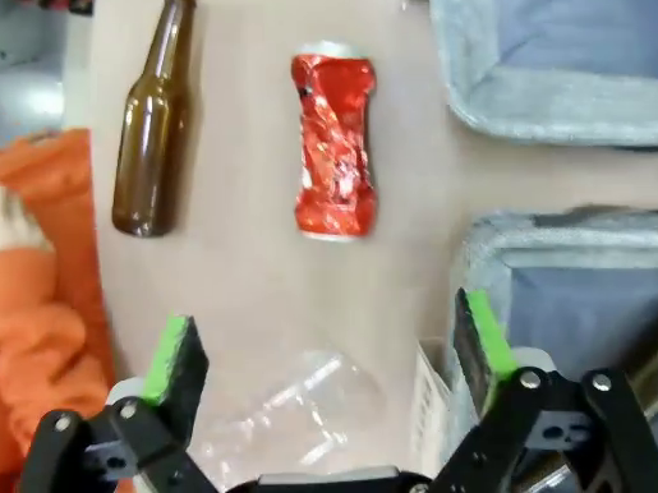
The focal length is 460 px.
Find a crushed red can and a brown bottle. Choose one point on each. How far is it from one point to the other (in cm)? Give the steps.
Crushed red can: pixel (334, 78), depth ~ 28.2 cm
Brown bottle: pixel (157, 109), depth ~ 32.8 cm
Gap across the image ~ 12.8 cm
Depth gap = 32.8 - 28.2 = 4.6 cm
Straight-line distance = sqrt(gap across the image**2 + depth gap**2) = sqrt(12.8**2 + 4.6**2) = 13.6 cm
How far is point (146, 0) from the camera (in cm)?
37.4
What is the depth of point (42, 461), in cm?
7.4
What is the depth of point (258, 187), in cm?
35.3
